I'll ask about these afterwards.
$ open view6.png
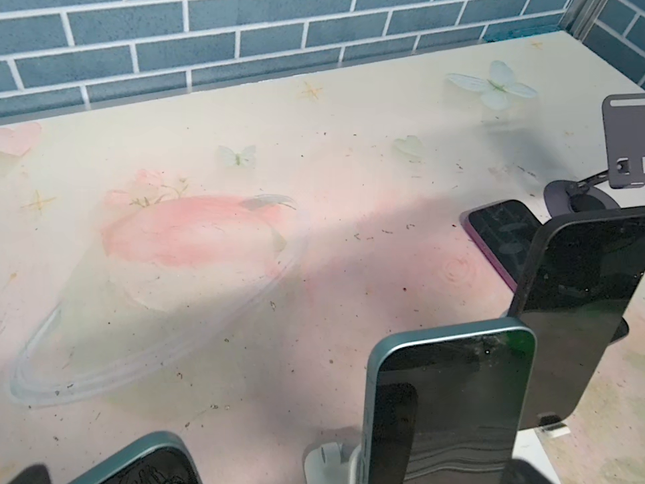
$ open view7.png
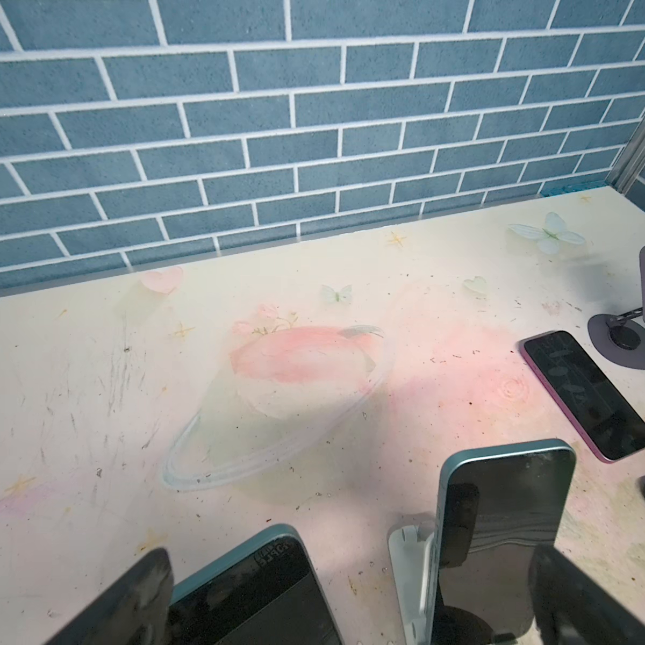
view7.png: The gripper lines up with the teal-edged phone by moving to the right.
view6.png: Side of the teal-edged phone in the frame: right.
